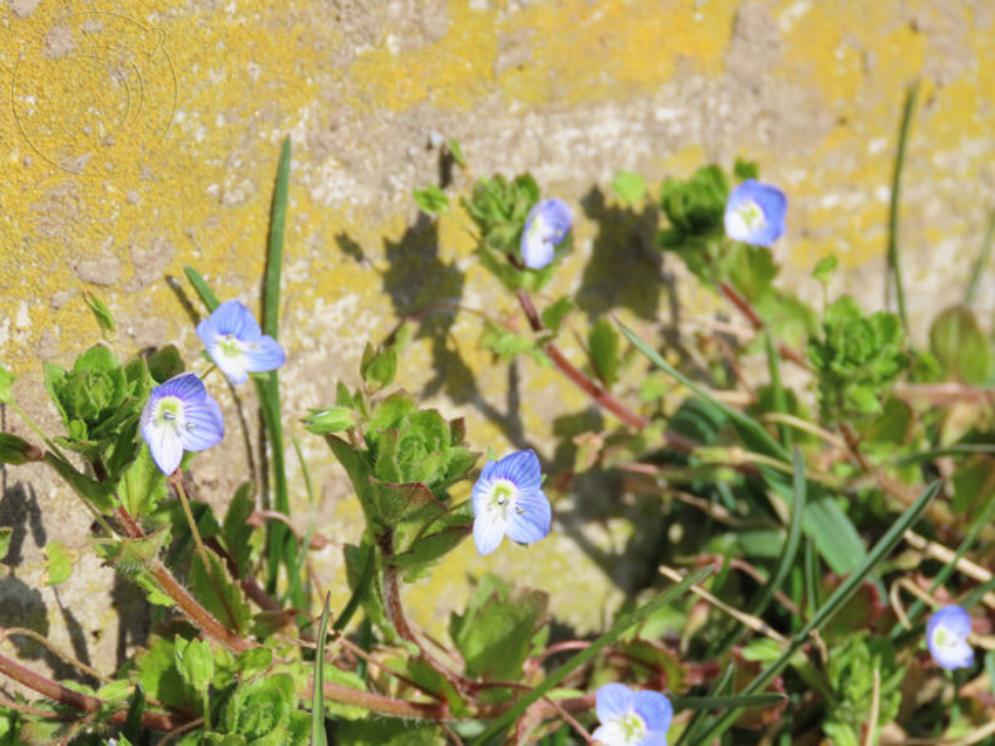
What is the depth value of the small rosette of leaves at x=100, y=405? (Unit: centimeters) Roughly 14.4 cm from the viewpoint.
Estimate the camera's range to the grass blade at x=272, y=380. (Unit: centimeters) It's about 16.6 cm away.
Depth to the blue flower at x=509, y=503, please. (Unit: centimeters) 15.2 cm.
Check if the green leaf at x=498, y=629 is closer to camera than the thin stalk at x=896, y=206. Yes.
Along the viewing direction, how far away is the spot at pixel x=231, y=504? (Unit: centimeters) The camera is 16.5 cm from the spot at pixel x=231, y=504.
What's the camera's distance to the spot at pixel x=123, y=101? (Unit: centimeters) That's 15.8 cm.
